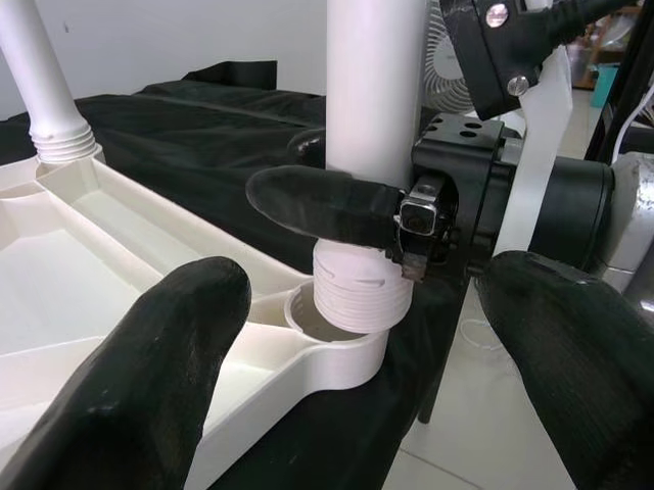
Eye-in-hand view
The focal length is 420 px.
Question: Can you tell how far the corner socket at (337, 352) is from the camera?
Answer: 212 mm

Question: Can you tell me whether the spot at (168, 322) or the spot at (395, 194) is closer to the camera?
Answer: The spot at (168, 322)

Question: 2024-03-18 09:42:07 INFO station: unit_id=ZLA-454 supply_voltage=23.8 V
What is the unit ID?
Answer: The unit ID is ZLA-454.

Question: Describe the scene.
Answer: Black gripper fingers are around a white tube with a ridged end, just above a round opening at the corner of a white plastic piece. Another white tube already stands at a different corner of that piece. Black cloth lies underneath, and a fan and a pale tiled floor are visible behind.

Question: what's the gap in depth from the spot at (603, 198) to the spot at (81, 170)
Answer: 232 mm

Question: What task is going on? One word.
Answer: Assembly

